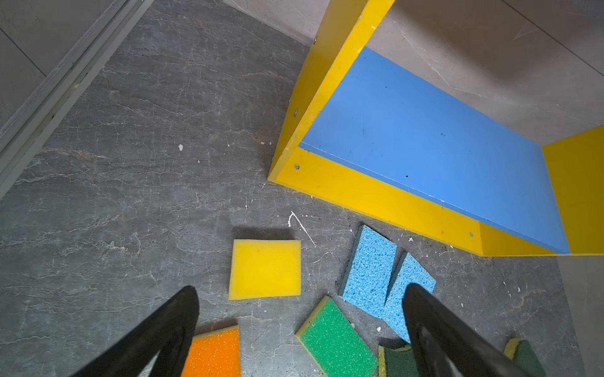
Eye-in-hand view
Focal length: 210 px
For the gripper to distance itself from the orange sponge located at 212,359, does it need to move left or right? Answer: Right
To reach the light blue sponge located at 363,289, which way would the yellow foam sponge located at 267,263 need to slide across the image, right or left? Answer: Right
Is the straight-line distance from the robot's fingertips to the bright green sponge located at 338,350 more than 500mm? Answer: No
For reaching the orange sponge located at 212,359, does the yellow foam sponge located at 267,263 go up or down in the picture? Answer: Down
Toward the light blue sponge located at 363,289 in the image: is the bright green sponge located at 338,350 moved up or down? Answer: Up
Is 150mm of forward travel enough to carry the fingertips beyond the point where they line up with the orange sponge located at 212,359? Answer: Yes
